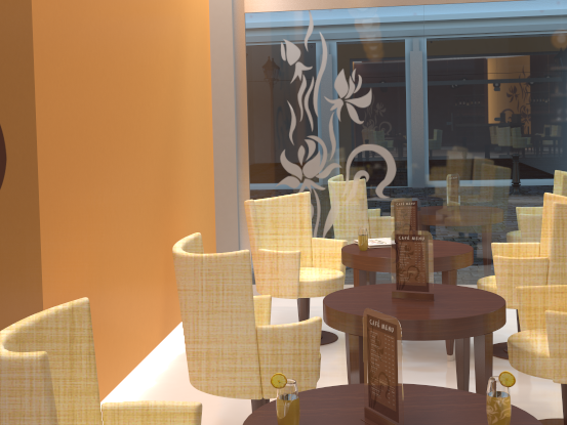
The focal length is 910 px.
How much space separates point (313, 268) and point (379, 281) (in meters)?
1.44

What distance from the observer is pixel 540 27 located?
24.9ft

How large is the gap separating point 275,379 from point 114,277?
261 cm

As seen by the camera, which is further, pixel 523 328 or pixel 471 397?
pixel 523 328

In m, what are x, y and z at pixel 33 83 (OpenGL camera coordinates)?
(-1.09, 0.56, -3.92)

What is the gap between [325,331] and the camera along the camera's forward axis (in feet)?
22.0

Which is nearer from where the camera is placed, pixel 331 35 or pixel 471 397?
pixel 471 397

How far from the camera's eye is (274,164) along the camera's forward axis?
26.2 feet

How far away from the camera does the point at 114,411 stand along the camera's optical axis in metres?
2.93

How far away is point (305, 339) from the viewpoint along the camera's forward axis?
4.05 metres

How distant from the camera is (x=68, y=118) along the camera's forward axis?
435 cm

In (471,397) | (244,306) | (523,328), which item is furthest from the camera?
(523,328)

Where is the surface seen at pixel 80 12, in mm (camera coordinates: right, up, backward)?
(-1028, 1011, -4522)

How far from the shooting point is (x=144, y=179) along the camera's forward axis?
5699 mm

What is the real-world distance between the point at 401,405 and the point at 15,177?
1968mm

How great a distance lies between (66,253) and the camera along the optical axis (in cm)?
432

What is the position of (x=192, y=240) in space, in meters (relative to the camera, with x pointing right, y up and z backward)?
(-0.45, -0.13, -4.46)

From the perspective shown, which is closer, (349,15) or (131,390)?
(131,390)

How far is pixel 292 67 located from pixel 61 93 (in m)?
3.86

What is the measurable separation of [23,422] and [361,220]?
5819 millimetres

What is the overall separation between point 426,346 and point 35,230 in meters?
3.20

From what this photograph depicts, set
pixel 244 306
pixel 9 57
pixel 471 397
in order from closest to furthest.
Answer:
pixel 471 397 < pixel 9 57 < pixel 244 306

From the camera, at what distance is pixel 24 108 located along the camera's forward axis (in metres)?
3.82
